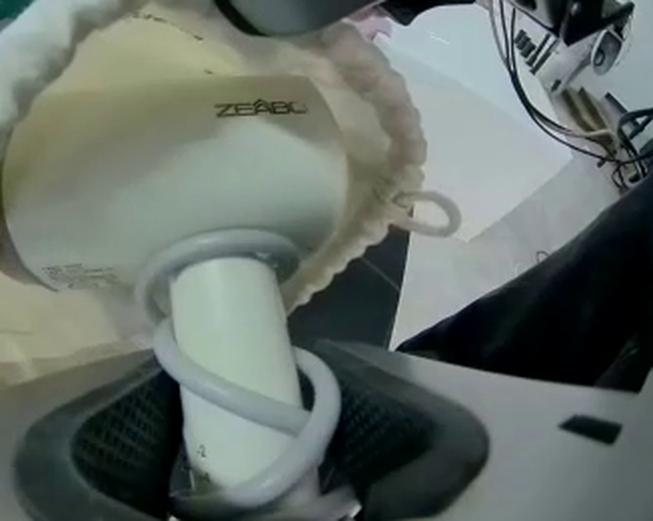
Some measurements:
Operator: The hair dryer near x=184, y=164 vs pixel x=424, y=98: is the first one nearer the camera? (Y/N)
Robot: Y
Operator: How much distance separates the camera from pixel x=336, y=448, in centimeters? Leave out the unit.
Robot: 8.6
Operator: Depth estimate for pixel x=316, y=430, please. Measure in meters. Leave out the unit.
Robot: 0.077
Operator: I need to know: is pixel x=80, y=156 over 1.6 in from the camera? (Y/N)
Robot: Y
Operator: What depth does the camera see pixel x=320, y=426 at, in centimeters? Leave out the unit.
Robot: 7.7
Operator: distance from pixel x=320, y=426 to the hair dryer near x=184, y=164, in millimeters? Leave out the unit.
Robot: 78
